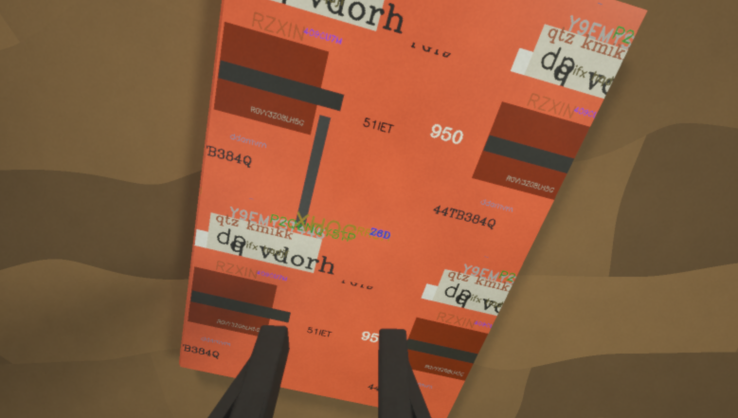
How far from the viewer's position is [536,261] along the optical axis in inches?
7.14

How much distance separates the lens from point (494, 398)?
214mm

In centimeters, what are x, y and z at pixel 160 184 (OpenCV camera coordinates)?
(-7.9, -0.9, 16.9)

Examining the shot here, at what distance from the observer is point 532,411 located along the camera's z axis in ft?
0.712

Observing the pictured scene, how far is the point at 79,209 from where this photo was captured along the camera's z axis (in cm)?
17.3

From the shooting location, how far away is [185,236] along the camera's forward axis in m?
0.178

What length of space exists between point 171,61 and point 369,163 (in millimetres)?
75

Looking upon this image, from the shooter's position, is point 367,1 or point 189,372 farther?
point 189,372

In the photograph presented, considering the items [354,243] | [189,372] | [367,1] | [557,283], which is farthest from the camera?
[189,372]

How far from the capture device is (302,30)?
0.135m

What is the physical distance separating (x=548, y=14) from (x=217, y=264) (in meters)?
0.142

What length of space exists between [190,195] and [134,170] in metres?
0.022

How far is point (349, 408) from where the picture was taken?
0.713ft

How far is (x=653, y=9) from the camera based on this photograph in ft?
0.468

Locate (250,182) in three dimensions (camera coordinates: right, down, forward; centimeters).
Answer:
(-4.2, -0.9, 15.6)

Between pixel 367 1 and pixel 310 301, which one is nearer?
pixel 367 1

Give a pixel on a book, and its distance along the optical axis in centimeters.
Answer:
(386, 170), 15.3 centimeters
